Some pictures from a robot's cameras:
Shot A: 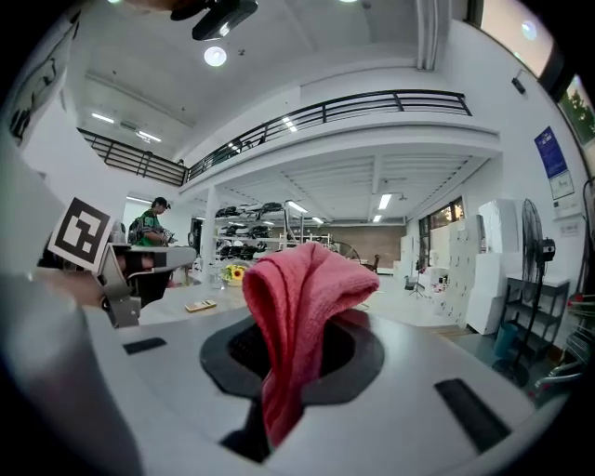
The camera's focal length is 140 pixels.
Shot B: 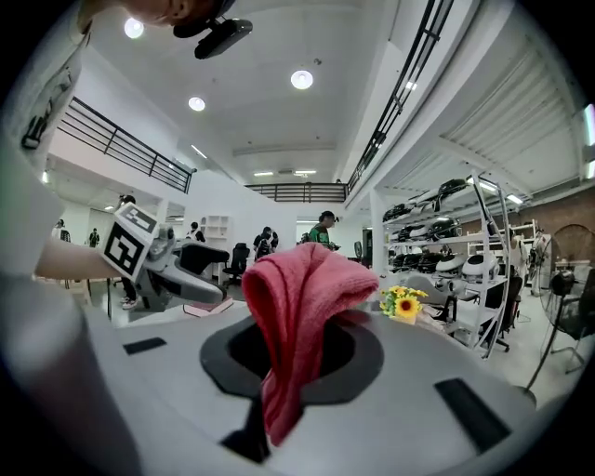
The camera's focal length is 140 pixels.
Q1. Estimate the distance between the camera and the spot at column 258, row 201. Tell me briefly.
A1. Depth: 387 cm.

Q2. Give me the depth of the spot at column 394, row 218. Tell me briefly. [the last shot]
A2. Looks like 212 cm.

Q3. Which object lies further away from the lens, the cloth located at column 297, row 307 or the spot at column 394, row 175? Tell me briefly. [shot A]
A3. The spot at column 394, row 175 is further away.

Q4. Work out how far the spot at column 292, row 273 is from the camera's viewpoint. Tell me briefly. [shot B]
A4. 8 cm or so.

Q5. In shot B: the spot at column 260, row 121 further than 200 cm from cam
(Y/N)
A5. Y.

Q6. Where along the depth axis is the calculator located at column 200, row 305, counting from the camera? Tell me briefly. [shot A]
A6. Looks like 59 cm.

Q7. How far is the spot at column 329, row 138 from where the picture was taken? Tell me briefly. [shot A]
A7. Looks like 178 cm.

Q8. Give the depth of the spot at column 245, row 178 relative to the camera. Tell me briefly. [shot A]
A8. Its depth is about 269 cm.

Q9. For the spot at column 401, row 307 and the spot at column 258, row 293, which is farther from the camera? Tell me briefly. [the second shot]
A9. The spot at column 401, row 307 is further.

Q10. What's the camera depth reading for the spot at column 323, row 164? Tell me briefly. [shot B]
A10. Approximately 626 cm.

